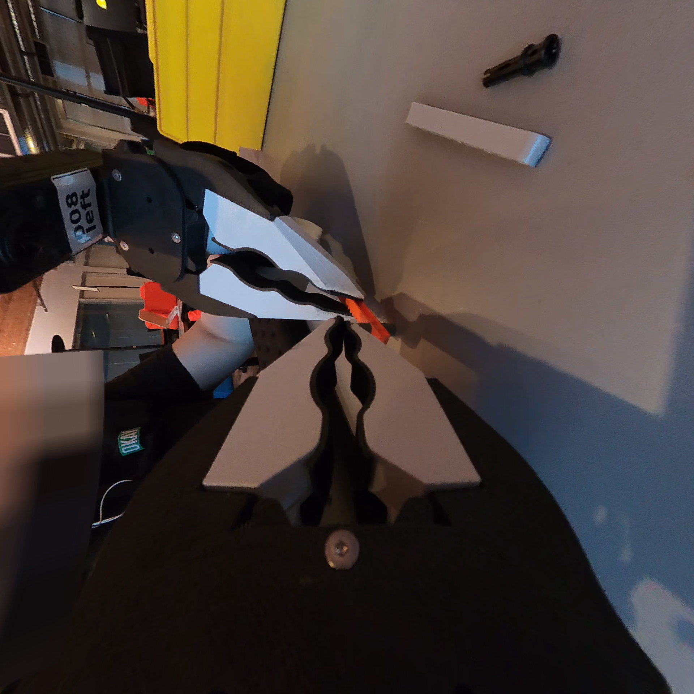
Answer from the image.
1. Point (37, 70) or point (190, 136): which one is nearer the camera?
point (190, 136)
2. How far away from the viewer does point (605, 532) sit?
around 8.8 cm
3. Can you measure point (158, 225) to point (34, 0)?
around 741.2 cm
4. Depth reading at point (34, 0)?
around 402.7 cm
